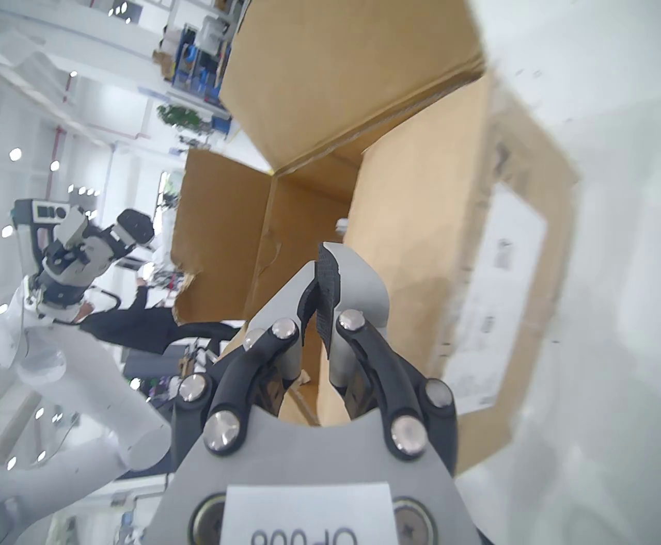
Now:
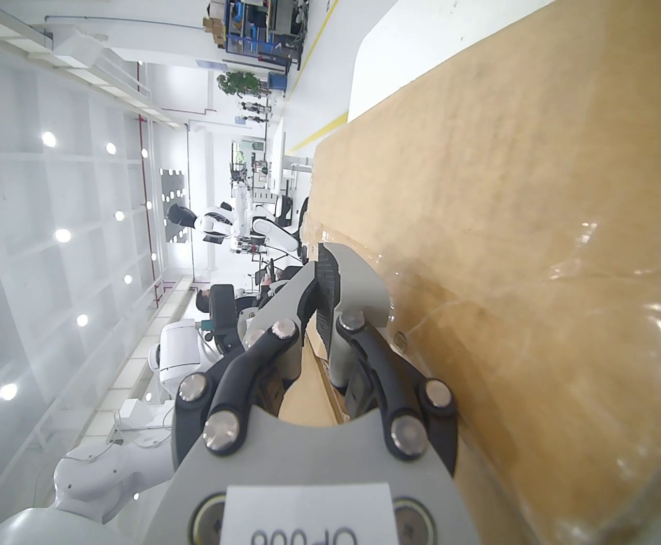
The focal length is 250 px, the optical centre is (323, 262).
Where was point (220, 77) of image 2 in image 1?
[160, 107]
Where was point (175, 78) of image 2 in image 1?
[110, 98]
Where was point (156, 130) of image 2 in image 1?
[75, 145]
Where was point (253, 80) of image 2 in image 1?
[196, 118]
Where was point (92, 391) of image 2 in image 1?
out of view
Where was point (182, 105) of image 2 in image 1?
[112, 124]
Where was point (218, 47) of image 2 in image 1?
[164, 79]
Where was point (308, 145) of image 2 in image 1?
hidden
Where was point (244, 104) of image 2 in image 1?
[181, 137]
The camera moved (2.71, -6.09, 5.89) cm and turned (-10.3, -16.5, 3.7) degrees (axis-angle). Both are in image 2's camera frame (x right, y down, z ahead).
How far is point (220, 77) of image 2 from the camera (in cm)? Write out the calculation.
Match in image 1: (160, 107)
Lens distortion: too large to triangulate
Depth by eye ≈ 513.8 cm
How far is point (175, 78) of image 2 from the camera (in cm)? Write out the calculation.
Match in image 1: (110, 98)
Lens distortion: too large to triangulate
Depth by eye ≈ 571.3 cm
